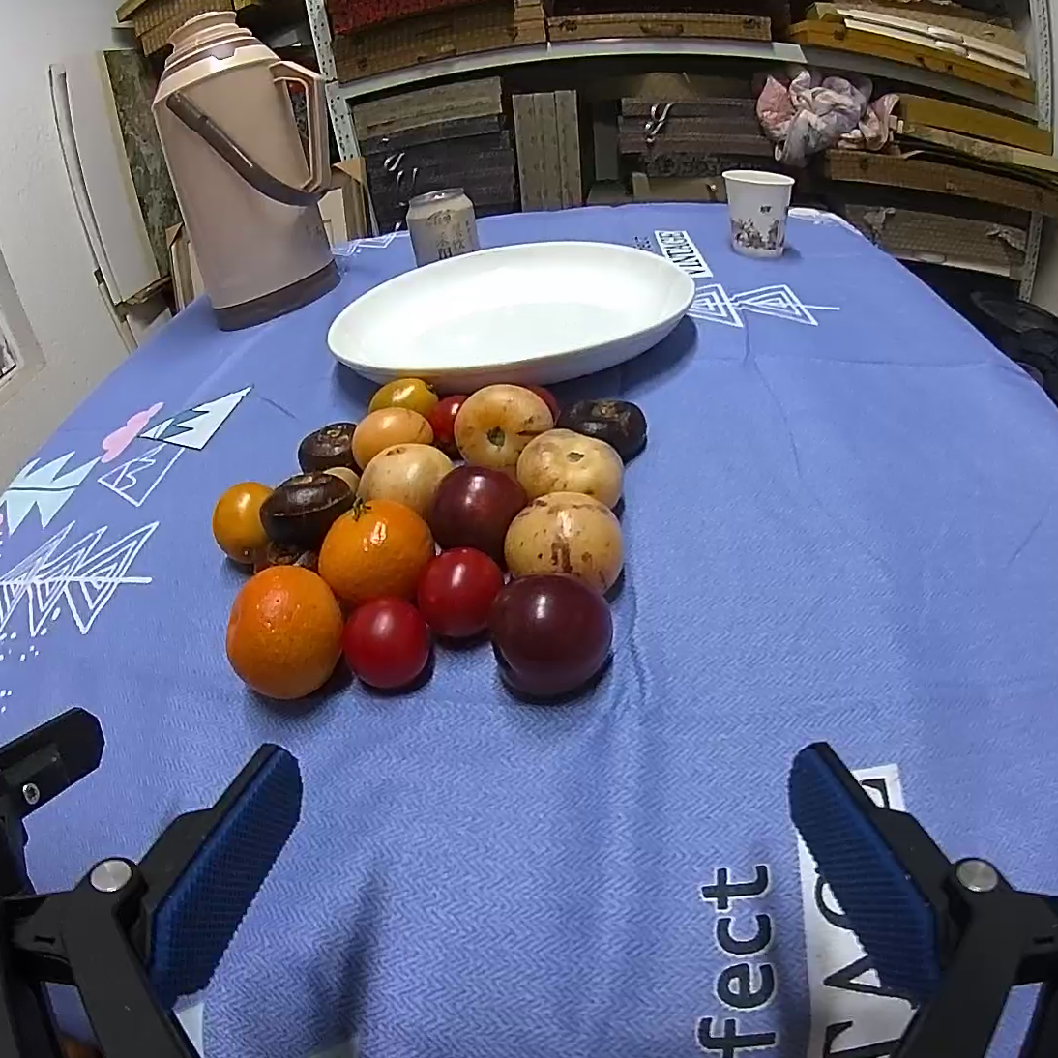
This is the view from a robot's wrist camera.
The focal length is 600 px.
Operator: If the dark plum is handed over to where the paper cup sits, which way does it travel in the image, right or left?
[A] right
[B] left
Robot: A
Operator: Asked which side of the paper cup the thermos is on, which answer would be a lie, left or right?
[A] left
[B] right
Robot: B
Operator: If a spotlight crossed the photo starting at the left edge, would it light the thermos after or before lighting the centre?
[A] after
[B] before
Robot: B
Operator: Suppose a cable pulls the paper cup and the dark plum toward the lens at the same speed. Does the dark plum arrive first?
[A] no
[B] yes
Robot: B
